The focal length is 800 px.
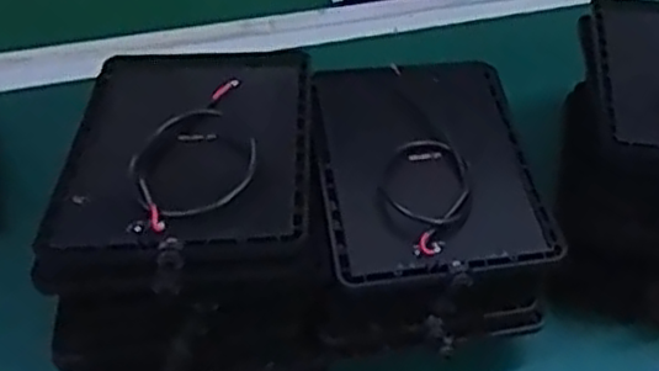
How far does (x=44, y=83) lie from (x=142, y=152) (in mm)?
227

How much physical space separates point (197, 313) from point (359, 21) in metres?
0.328

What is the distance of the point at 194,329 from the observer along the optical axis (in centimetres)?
40.8

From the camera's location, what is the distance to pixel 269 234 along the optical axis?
372mm

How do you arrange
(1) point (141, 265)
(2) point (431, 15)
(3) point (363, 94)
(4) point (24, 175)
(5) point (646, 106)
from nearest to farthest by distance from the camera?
(1) point (141, 265) < (5) point (646, 106) < (3) point (363, 94) < (4) point (24, 175) < (2) point (431, 15)

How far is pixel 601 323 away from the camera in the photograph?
460mm

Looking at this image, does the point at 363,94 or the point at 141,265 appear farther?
the point at 363,94

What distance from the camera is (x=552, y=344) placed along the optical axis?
46.4cm

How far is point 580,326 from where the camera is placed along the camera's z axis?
46.4 centimetres

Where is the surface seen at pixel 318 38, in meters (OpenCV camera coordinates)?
(-0.008, -0.116, 0.642)

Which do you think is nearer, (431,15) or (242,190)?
(242,190)

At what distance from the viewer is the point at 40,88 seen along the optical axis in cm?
61.0

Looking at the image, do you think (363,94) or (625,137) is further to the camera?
(363,94)

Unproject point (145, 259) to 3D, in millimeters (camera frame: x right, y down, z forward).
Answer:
(-79, 32, 372)

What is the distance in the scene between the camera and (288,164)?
0.408 metres

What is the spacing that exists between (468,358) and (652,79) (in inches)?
7.45

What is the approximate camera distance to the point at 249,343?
1.378 feet

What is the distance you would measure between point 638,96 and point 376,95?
0.504ft

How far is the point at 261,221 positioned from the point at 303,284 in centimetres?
4.0

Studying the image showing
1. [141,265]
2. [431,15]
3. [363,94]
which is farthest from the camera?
[431,15]

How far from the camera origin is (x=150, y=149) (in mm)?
425

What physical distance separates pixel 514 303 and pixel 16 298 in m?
0.288

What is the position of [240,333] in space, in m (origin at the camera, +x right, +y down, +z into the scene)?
(-0.042, 0.073, 0.415)
